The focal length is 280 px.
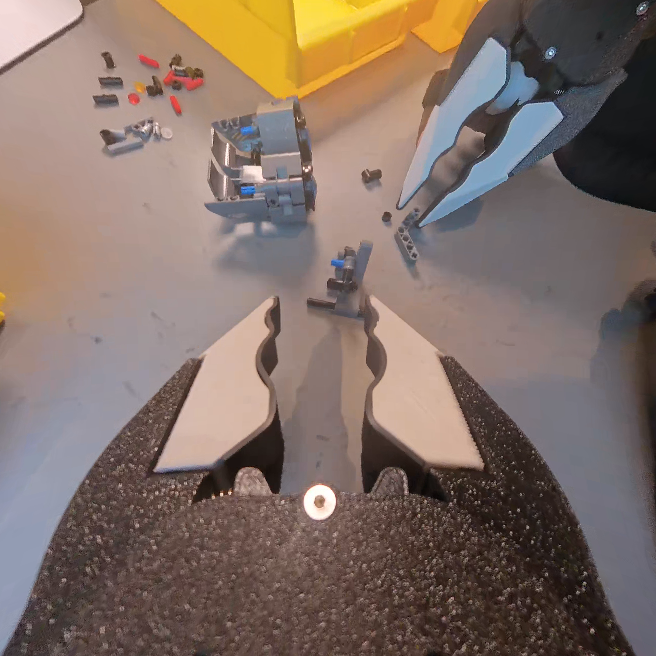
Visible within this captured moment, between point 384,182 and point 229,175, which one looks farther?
point 384,182

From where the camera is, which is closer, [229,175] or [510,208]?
[229,175]

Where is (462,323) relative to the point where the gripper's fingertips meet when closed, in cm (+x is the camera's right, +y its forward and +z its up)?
(9.9, 5.0, -1.1)

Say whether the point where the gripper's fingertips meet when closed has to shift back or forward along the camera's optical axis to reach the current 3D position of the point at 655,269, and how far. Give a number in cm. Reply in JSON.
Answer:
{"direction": "forward", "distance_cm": 10.2}

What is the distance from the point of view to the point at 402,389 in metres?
0.082

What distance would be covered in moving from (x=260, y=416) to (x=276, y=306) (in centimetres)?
6.1

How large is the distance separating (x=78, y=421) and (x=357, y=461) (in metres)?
0.151

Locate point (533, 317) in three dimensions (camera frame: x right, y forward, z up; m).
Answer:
(0.160, 0.214, 0.008)

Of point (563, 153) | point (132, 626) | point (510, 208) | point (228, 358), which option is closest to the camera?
point (132, 626)

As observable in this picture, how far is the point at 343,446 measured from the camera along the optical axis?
0.161 metres

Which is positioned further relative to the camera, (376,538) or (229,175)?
(229,175)

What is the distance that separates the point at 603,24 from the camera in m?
0.151

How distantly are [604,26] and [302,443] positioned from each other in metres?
0.286

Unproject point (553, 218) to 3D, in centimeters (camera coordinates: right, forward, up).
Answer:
(21.0, 25.7, 10.2)

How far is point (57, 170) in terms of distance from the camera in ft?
0.625

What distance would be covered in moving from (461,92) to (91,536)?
259 millimetres

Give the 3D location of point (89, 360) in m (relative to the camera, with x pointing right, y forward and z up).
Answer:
(-0.134, 0.154, -0.018)

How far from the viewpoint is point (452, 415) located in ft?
0.243

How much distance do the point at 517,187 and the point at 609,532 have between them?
277 millimetres

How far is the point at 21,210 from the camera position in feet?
0.579

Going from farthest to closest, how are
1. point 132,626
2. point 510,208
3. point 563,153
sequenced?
1. point 563,153
2. point 510,208
3. point 132,626

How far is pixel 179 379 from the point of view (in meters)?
0.085

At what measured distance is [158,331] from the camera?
16.6cm

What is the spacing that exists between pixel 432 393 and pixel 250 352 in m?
0.060

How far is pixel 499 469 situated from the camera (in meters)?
0.062

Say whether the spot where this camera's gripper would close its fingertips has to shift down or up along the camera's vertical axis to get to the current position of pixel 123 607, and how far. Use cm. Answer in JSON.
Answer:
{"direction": "down", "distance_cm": 5.5}

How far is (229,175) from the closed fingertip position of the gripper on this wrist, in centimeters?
13.3
